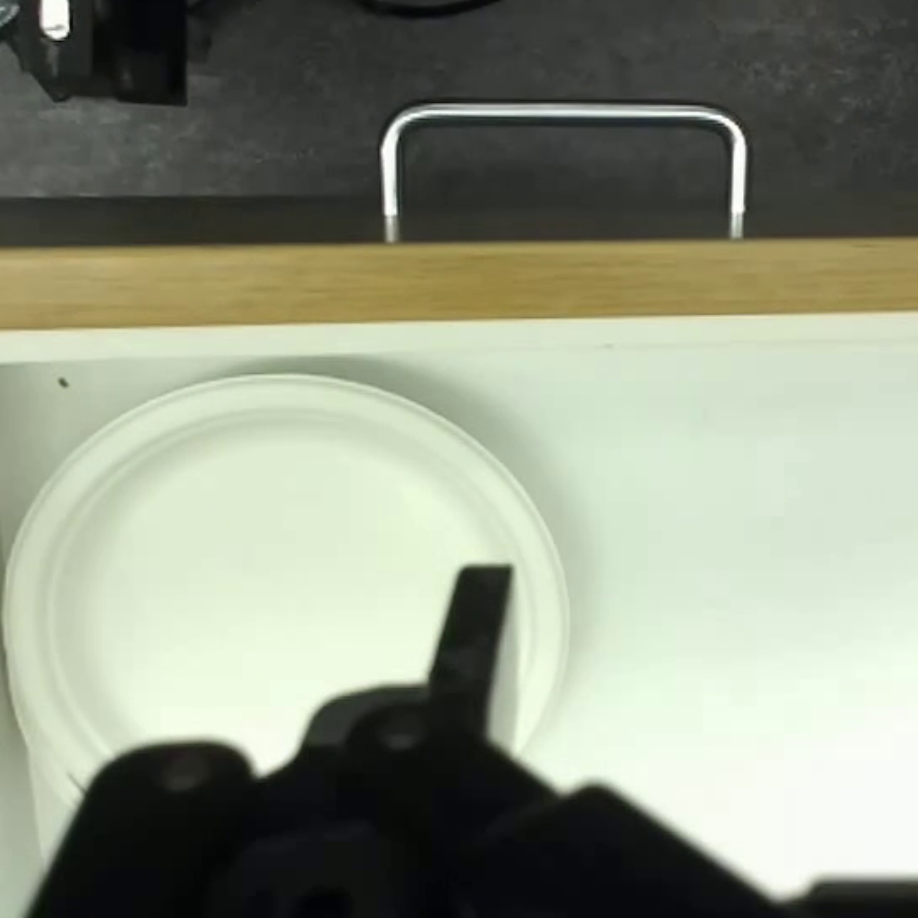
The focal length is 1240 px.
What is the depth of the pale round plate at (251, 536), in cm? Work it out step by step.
Physical span ≈ 17.4 cm
Edge pixels: (5, 598), (553, 545)
Span in the image = √((553 − 5)² + (598 − 545)²) = 551 px
Depth = focal length × physical span / span in the image = 1240 × 17.4 / 551 = 39.2 cm
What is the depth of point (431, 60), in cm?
107.5
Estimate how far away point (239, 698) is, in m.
0.425
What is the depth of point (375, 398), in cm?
38.9
